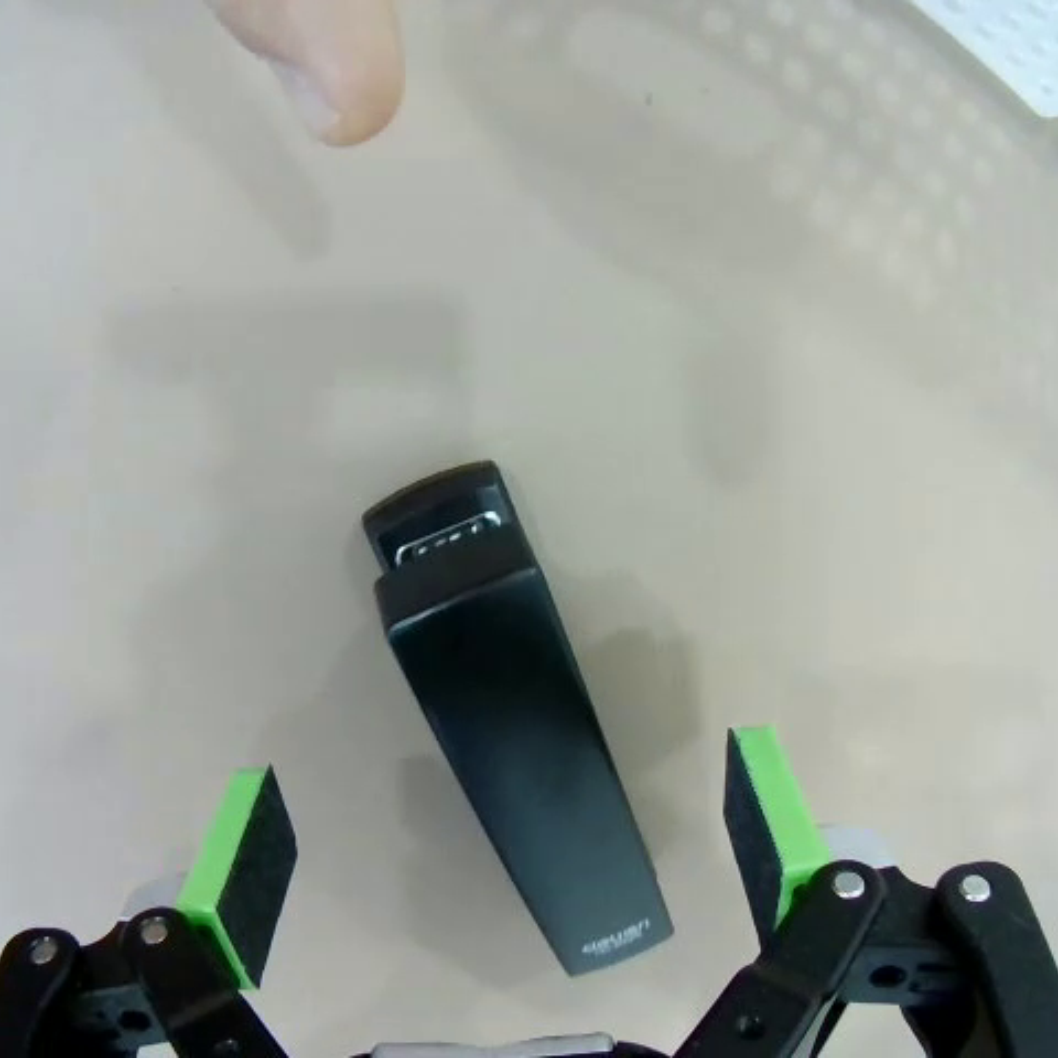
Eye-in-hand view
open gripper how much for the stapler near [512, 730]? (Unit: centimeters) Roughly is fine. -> around 3 centimetres
